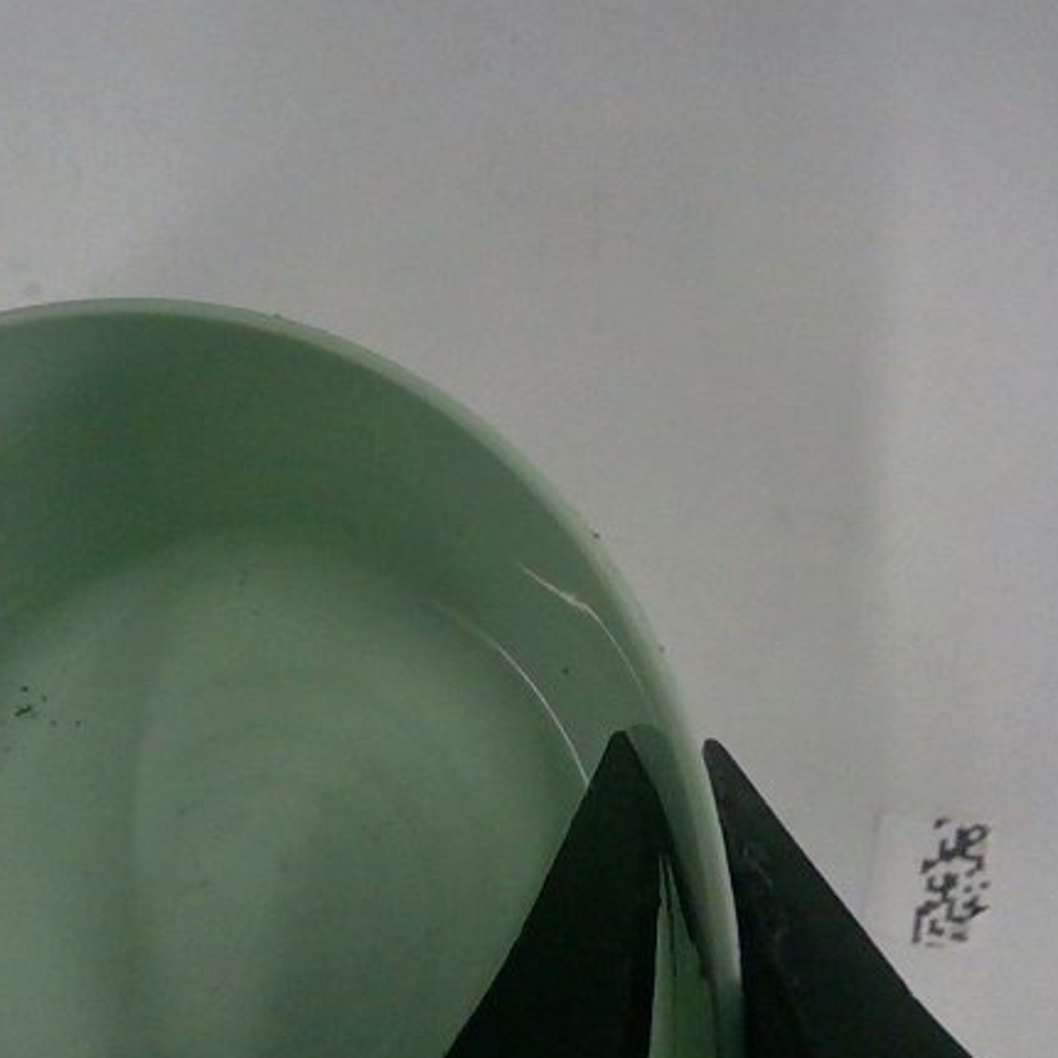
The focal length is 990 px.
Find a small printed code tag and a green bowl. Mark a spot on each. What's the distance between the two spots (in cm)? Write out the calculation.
Small printed code tag: pixel (928, 899), depth ≈ 14.2 cm
Green bowl: pixel (205, 677), depth ≈ 12.5 cm
Offset across the image ≈ 10.4 cm
Depth offset = 14.2 - 12.5 = 1.7 cm
Straight-line distance = √(offset across the image² + depth offset²) = √(10.4² + 1.7²) = 10.5 cm
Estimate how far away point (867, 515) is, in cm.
16.3
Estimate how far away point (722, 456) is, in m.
0.17
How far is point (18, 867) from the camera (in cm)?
12.2
